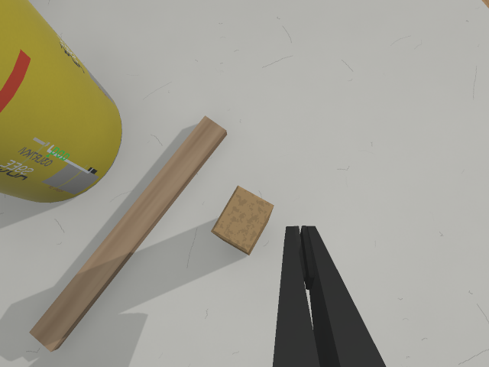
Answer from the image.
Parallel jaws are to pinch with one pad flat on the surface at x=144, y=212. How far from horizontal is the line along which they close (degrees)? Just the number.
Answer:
90
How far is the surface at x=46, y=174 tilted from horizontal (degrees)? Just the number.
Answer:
90
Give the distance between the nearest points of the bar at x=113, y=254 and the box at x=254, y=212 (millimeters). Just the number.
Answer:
31
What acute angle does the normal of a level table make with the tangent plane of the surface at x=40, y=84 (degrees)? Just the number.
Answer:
0
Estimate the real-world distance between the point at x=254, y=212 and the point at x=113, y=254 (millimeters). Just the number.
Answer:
87
